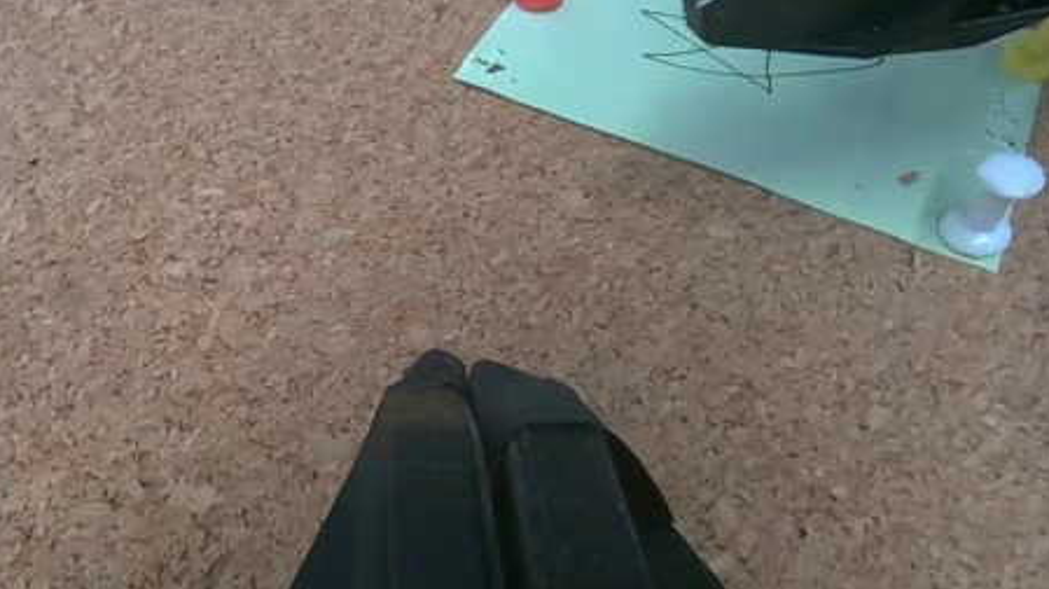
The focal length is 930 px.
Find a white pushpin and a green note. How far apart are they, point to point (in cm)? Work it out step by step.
White pushpin: pixel (977, 230), depth ~ 11.5 cm
Green note: pixel (879, 141), depth ~ 12.9 cm
Offset across the image ~ 1.5 cm
Depth offset = 12.9 - 11.5 = 1.4 cm
Distance = sqrt(offset across the image**2 + depth offset**2) = sqrt(1.5**2 + 1.4**2) = 2.1 cm
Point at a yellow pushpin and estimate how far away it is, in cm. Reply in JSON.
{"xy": [1033, 54], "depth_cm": 13.4}
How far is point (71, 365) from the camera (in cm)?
11.2
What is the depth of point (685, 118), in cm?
13.2
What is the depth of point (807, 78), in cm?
13.6
